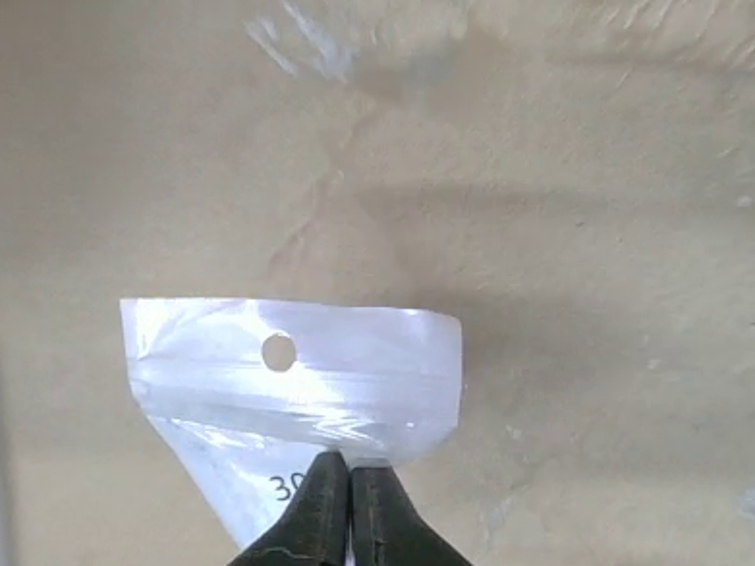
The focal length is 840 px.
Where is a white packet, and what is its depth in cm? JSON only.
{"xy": [363, 398], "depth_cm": 13.5}
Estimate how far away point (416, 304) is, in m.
0.208
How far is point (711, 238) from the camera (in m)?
0.194
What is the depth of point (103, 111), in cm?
19.4
